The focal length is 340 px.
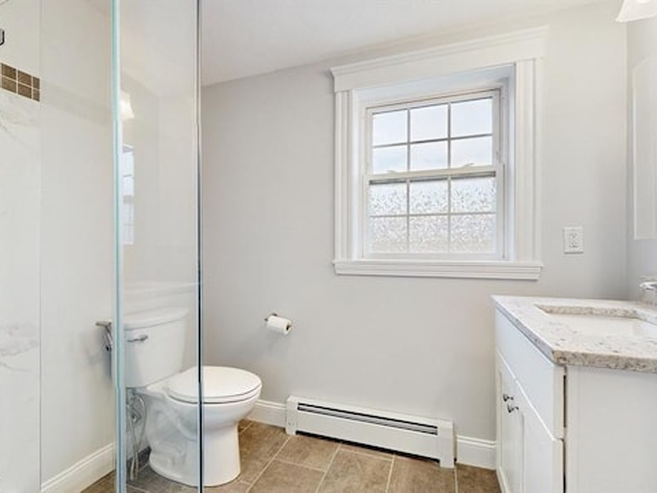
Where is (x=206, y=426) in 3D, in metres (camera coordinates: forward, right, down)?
(1.47, -0.53, 0.77)

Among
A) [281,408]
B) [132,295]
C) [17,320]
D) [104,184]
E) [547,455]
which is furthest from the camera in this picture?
[281,408]

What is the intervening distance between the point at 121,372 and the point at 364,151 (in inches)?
62.2

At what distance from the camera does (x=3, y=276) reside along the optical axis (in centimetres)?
122

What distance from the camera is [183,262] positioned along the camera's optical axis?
1127 mm

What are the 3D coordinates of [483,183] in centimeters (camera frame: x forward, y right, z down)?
(180, 80, -33)

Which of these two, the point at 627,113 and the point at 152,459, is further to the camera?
the point at 627,113

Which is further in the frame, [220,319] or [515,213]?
[220,319]

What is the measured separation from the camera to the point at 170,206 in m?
1.14

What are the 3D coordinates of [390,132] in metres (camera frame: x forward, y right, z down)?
(1.97, 0.35, -0.65)

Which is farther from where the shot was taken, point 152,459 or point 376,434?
point 376,434

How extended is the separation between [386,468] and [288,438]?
551 millimetres

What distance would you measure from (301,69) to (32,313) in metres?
1.76

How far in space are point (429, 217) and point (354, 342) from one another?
791mm

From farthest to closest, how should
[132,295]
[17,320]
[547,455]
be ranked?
[17,320]
[132,295]
[547,455]

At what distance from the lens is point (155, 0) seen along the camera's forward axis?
3.50 ft

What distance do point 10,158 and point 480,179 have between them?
6.69 ft

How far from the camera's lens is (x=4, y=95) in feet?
4.05

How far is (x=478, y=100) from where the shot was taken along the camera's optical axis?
1.82 meters

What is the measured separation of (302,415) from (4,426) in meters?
1.27

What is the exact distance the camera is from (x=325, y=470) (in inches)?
62.9

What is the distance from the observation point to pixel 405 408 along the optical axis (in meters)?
1.79

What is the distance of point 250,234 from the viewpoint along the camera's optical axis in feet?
6.88
